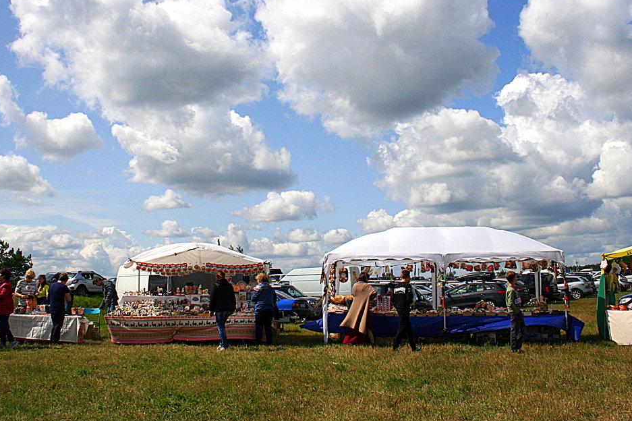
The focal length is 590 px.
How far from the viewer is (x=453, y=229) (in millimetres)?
13673

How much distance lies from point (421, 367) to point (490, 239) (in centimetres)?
475

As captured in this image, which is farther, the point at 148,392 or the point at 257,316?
the point at 257,316

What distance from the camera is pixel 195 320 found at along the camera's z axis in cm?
1266

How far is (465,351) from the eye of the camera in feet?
36.1

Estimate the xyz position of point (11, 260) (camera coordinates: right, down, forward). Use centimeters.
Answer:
(-2268, 375, 4364)

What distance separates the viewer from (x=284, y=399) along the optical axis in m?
7.05

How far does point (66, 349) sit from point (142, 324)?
1616 mm

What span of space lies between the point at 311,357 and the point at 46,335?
6.23 metres

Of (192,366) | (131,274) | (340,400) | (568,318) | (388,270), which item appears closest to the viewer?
(340,400)

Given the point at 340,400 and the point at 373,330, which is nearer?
the point at 340,400

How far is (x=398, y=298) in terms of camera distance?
11.3 meters

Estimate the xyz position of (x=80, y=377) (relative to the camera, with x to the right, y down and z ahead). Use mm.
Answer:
(-3302, 2343, 8275)

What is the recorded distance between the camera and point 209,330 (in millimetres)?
12607

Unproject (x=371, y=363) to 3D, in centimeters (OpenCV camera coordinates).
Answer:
(91, 252, 980)

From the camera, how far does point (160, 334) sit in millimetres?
12658

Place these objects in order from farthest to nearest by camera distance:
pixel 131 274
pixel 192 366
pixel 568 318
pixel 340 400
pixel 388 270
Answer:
pixel 131 274, pixel 388 270, pixel 568 318, pixel 192 366, pixel 340 400

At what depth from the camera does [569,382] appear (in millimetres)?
7996

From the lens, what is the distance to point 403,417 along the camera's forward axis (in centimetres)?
623

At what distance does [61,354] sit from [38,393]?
3806 millimetres

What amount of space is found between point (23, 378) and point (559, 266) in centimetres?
1065

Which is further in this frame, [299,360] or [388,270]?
[388,270]

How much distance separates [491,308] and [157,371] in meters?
7.39
